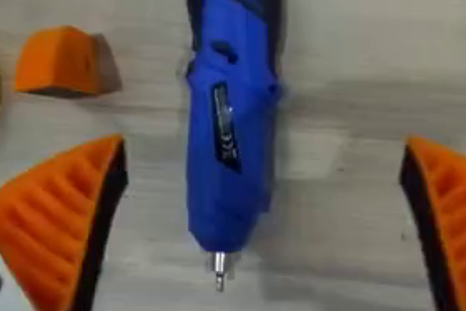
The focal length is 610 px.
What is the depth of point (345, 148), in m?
0.38
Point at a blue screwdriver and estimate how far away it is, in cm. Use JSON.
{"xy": [235, 5], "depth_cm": 34.8}
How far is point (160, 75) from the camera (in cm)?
38.6
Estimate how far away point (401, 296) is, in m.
0.38
